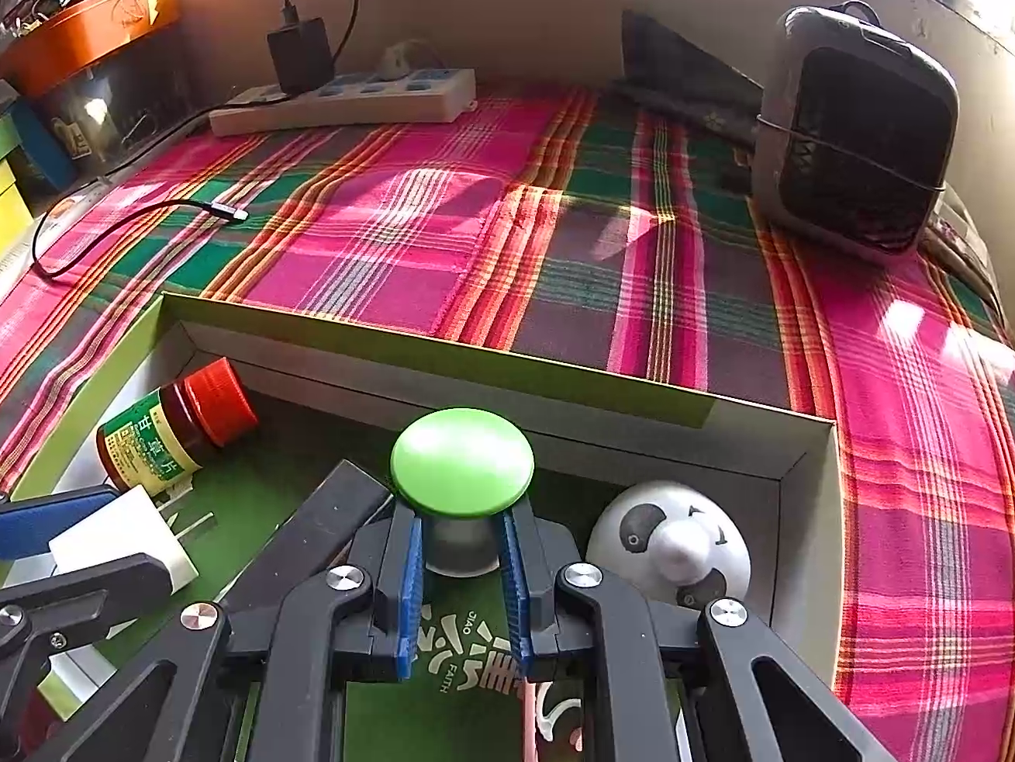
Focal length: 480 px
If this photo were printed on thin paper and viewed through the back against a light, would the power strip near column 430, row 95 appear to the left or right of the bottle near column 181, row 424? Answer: left
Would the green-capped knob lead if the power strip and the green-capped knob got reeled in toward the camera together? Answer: yes
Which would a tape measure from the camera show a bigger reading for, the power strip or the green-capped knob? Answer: the power strip
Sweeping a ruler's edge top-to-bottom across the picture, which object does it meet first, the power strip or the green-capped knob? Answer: the power strip
